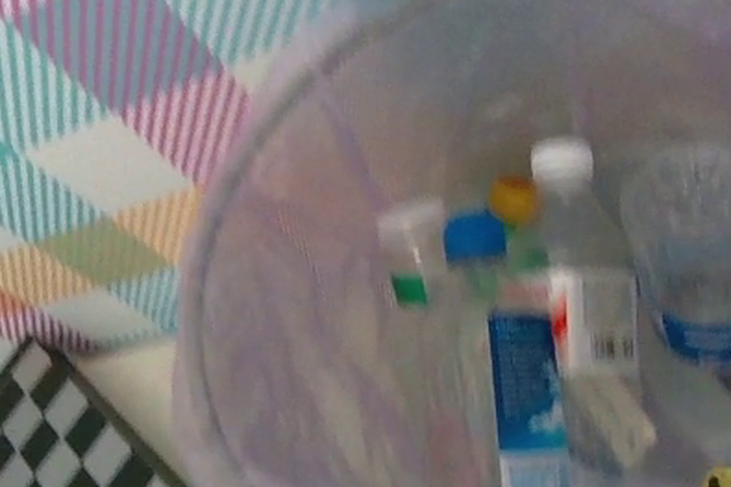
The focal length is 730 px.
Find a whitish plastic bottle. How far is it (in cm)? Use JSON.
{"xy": [591, 269], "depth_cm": 35.6}
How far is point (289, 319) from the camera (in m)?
0.33
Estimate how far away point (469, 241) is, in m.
0.36
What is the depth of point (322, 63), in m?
0.34
